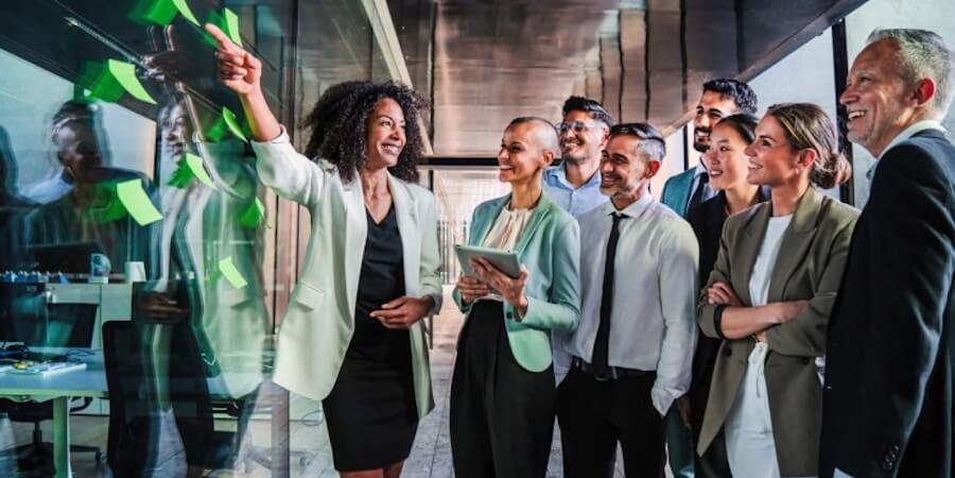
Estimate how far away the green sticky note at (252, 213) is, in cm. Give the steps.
Endpoints: (255, 197), (255, 227)
Physical size ≈ 14.7 cm
Apparent size = 227 - 197 = 30 px
Focal length ≈ 590 px
Depth = focal length · physical size / apparent size = 590 · 14.7 / 30 = 289.1 cm
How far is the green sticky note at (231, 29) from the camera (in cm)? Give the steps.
Endpoints: (224, 7), (241, 46)
Physical size ≈ 16.8 cm
Apparent size = √((241 - 224)² + (46 - 7)²) = 43 px
Depth = focal length · physical size / apparent size = 590 · 16.8 / 43 = 230.5 cm
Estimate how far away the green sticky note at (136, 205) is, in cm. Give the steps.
Endpoints: (124, 181), (150, 224)
Physical size ≈ 14.5 cm
Apparent size = √((150 - 124)² + (224 - 181)²) = 50 px
Depth = focal length · physical size / apparent size = 590 · 14.5 / 50 = 171.1 cm
